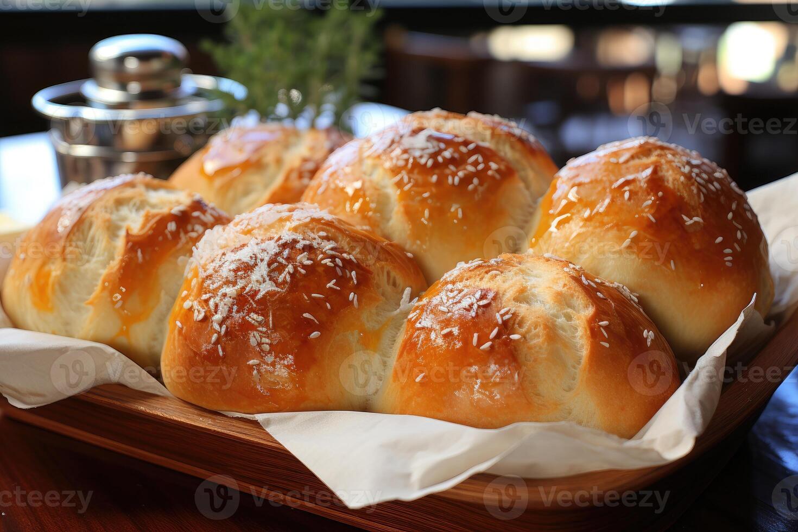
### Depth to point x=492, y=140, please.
Approx. 46.4 centimetres.

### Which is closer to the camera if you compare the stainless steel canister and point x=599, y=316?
Point x=599, y=316.

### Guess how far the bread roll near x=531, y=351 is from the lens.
Approx. 37.2 centimetres.

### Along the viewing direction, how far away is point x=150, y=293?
Approx. 42.6 centimetres.

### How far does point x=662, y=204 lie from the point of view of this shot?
Approx. 41.8 centimetres.

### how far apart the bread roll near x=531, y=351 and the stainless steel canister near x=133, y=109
Approx. 31.7 centimetres.

